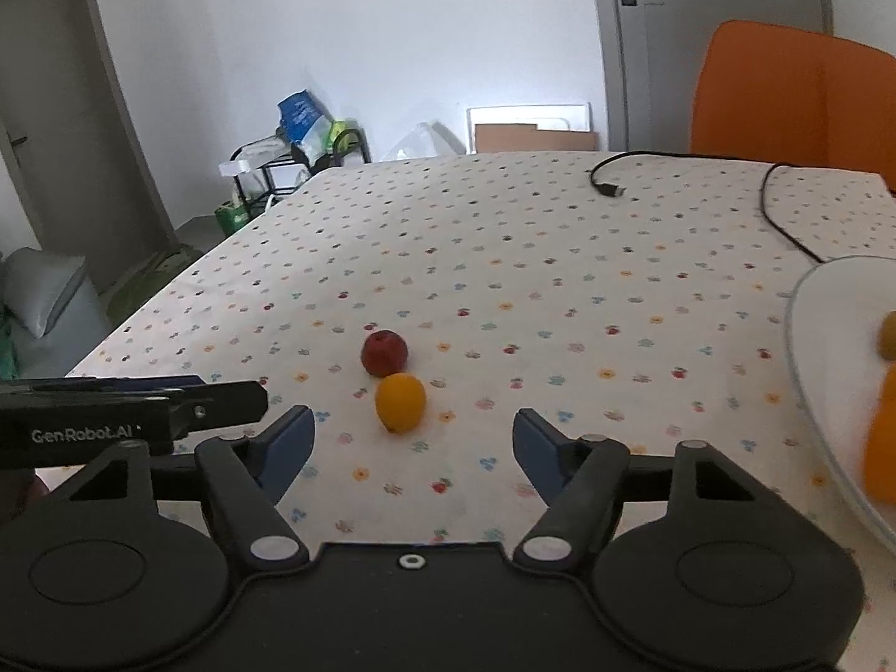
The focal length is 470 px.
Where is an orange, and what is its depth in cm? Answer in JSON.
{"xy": [400, 399], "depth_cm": 20.7}
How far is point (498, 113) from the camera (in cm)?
160.1
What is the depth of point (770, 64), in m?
0.44
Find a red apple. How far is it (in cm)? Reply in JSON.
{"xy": [383, 354], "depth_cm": 23.8}
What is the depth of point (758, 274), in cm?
24.0
